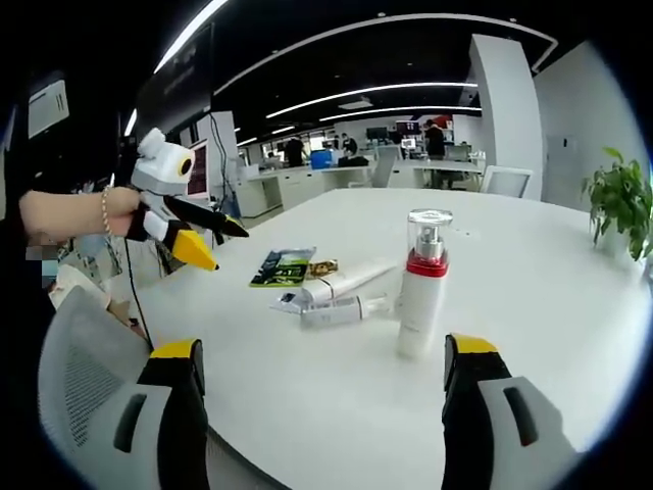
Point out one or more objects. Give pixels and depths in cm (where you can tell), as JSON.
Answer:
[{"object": "mesh chair", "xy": [82, 378]}, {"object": "pump bottle", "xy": [418, 286], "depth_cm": 17.5}]

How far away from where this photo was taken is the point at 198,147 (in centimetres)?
64.5

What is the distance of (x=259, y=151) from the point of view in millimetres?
5272

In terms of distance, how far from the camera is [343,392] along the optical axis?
19.4 cm

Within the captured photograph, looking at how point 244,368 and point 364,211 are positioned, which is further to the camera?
point 364,211

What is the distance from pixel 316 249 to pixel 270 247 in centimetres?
14.3

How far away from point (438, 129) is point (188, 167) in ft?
14.976

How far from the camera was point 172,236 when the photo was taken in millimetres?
166

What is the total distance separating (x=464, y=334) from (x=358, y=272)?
0.680ft

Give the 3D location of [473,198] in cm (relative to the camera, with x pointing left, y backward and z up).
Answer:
(-66.6, -77.3, 21.0)

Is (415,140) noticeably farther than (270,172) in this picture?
Yes

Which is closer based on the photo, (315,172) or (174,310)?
(174,310)

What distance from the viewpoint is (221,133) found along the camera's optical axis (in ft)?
13.195

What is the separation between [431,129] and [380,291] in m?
4.479

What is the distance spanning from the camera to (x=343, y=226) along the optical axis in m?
0.657

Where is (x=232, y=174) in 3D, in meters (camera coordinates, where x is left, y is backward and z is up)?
(1.724, -3.664, 1.354)

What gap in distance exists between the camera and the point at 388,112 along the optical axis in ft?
16.119

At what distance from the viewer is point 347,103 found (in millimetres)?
4829
